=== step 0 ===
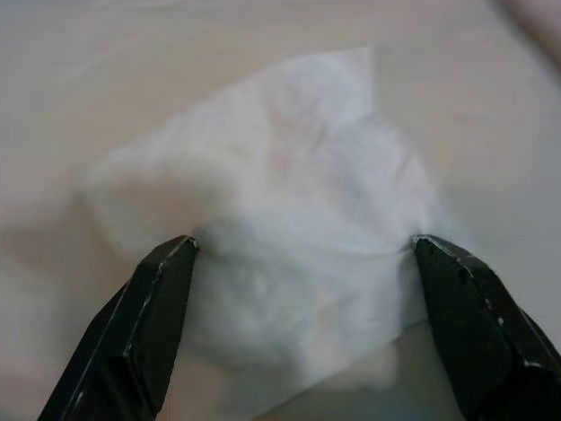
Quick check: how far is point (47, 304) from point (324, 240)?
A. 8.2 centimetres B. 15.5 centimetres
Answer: A
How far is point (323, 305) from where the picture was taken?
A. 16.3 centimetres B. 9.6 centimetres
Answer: B
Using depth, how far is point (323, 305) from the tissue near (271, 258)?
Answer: 1.8 centimetres
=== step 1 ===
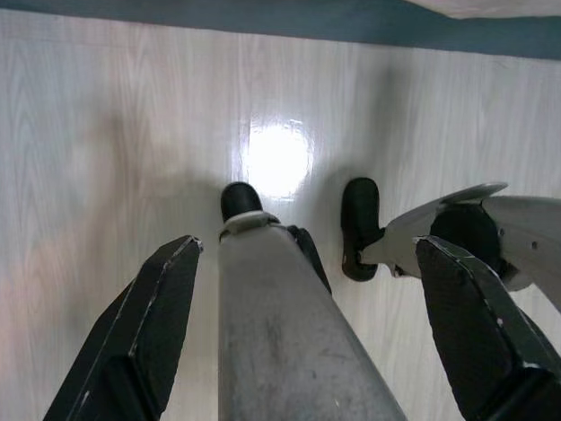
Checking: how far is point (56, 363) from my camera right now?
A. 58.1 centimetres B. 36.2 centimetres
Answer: A
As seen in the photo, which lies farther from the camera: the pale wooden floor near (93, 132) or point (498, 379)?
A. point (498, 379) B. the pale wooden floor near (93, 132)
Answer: B
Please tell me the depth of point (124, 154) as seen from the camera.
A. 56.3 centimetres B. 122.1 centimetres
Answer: A
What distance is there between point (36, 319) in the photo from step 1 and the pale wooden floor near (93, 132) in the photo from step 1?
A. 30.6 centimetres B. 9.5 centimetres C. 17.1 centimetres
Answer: A
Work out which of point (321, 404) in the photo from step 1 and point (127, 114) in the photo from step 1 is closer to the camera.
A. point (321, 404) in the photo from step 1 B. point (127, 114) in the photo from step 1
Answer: A
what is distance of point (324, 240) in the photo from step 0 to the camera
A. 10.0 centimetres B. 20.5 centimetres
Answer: A
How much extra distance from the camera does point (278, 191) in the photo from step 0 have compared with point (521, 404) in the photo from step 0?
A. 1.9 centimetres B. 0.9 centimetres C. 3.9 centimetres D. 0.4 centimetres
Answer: C
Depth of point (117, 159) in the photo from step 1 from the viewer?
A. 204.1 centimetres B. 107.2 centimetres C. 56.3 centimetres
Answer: C
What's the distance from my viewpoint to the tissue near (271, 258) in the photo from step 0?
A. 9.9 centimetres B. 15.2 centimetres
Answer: A
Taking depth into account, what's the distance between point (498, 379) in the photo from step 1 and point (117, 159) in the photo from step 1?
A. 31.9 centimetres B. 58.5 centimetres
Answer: B
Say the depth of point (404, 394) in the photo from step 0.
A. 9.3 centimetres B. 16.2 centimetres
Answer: A
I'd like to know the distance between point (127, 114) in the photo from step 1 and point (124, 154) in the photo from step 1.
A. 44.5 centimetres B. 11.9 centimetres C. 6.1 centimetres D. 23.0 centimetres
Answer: C
